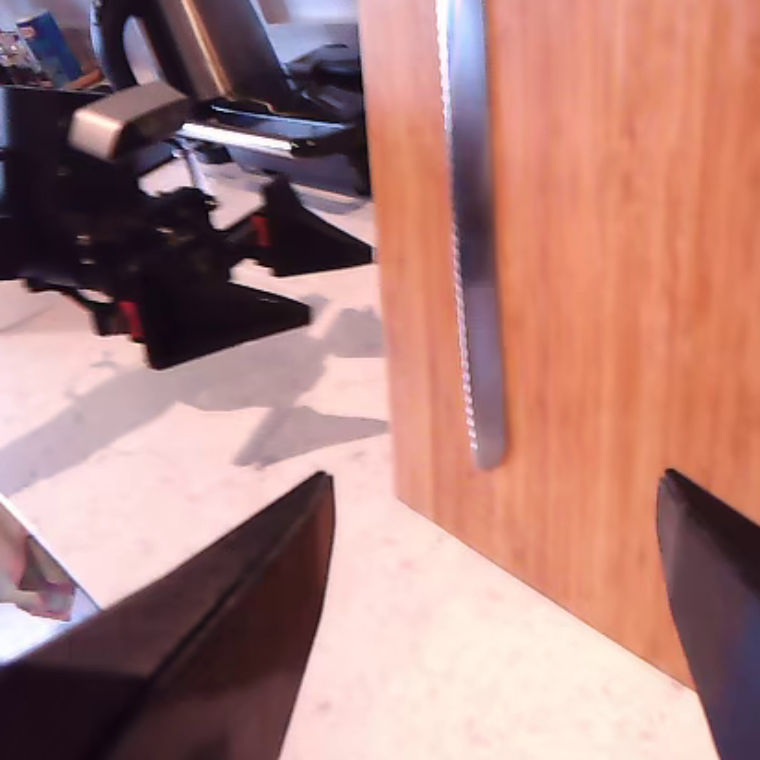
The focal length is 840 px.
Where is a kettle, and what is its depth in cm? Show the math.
Pixel: (189, 4)
Edges: (107, 75), (251, 8)
Size in pixels = √((251 − 107)² + (75 − 8)²) = 159 px
Actual size ≈ 19.3 cm
Depth = focal length × actual size ÷ size in pixels = 840 × 19.3 ÷ 159 = 102.0 cm
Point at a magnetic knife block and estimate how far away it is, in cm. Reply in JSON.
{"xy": [698, 327], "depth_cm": 30.4}
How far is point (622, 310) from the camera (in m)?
0.327
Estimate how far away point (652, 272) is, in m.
0.312
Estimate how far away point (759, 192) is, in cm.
27.3
